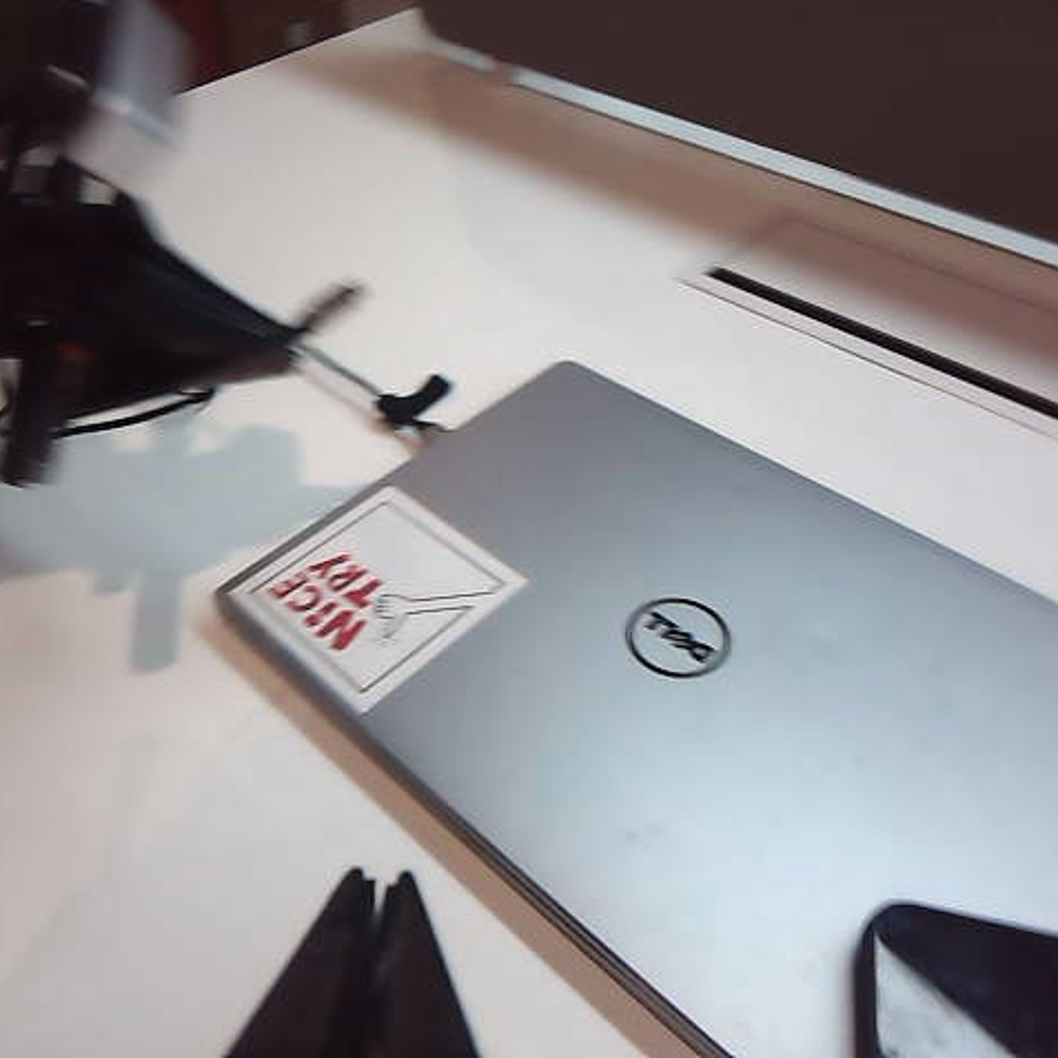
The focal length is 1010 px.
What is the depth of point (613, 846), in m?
0.34
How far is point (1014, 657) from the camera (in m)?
0.39
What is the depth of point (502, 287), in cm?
63.0
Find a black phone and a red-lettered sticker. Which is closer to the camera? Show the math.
Black phone: at (950, 985), depth: about 28.8 cm
Red-lettered sticker: at (384, 586), depth: about 42.6 cm
Comparison: 28.8 < 42.6
Closer to the camera: black phone
